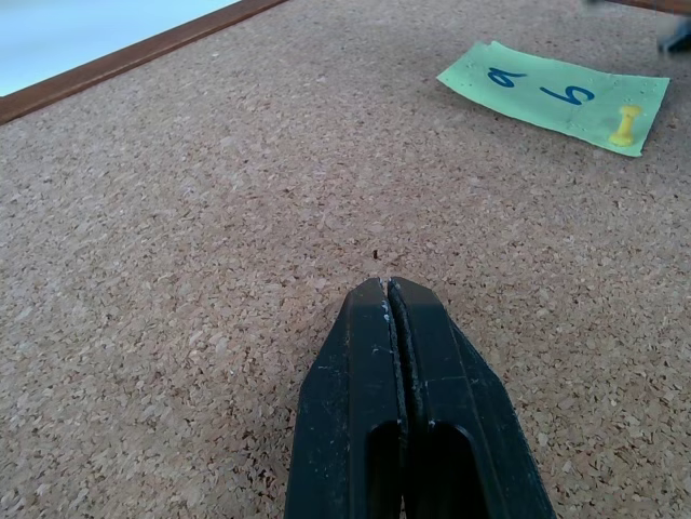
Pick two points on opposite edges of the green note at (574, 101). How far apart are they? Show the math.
Actual size: about 8.5 cm
Edge pixels: (440, 73), (654, 118)
Size in the image = sqrt((654 - 440)^2 + (118 - 73)^2) = 219 px
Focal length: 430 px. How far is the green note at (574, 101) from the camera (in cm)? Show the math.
Distance from the camera = focal length * actual size / size in the image = 430 * 8.5 / 219 = 16.7 cm
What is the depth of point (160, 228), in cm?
13.1
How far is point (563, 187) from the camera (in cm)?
13.8
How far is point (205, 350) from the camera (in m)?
0.104
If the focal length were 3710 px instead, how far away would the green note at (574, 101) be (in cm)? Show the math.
Distance from the camera = focal length * actual size / size in the image = 3710 * 8.5 / 219 = 144.0 cm
